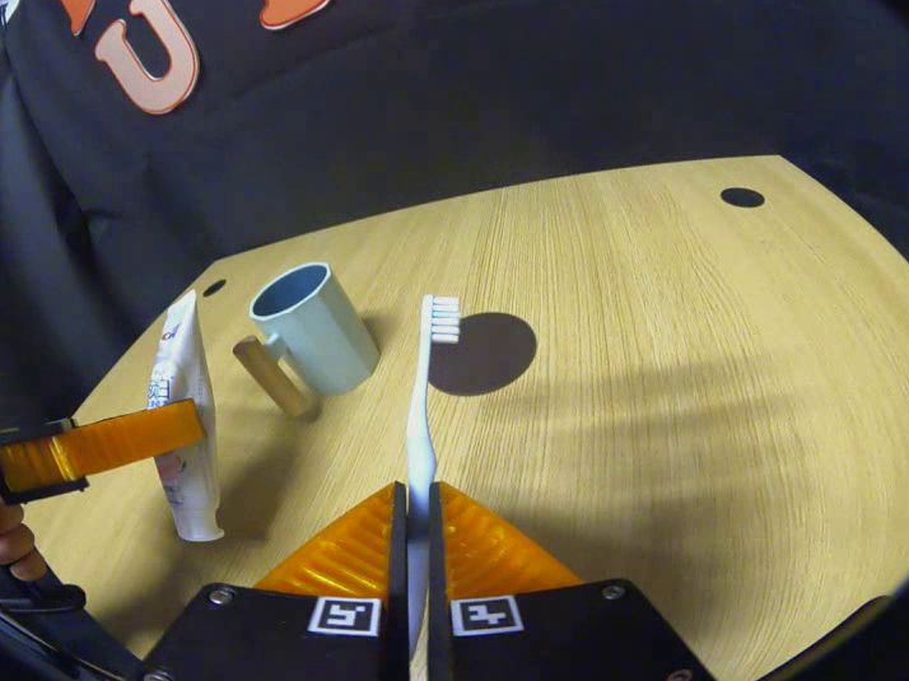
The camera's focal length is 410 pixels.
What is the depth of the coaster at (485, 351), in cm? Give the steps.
Actual size ≈ 7.7 cm
Edges: (432, 354), (535, 354)
Size in pixels = 535 - 432 = 103 px
Distance = focal length · actual size / size in pixels = 410 · 7.7 / 103 = 30.7 cm
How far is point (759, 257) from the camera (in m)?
0.24
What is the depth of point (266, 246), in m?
0.71
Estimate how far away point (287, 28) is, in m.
0.38
